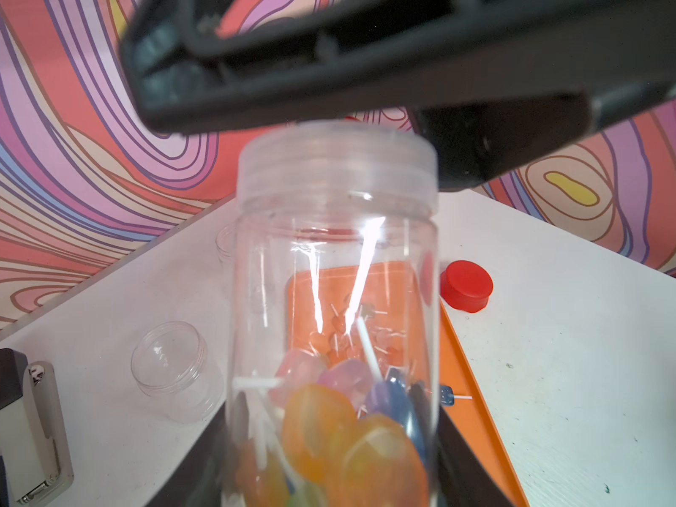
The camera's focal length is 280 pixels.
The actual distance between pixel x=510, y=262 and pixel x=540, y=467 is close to 0.28 m.
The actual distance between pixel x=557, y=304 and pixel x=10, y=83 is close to 0.74 m.
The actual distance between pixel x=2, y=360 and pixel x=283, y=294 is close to 0.41 m.
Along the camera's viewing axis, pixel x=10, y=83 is 0.28 m out.
